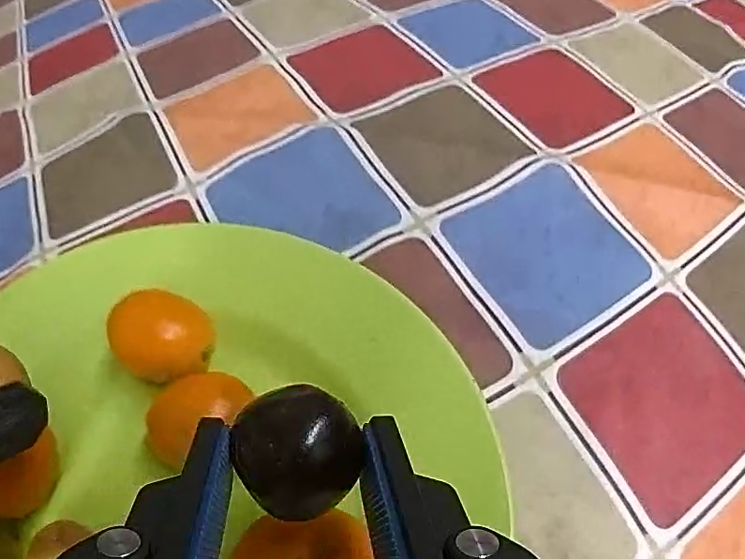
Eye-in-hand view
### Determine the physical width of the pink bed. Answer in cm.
Not visible

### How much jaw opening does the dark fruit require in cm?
2.7

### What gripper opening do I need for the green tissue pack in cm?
Can't see any green tissue pack

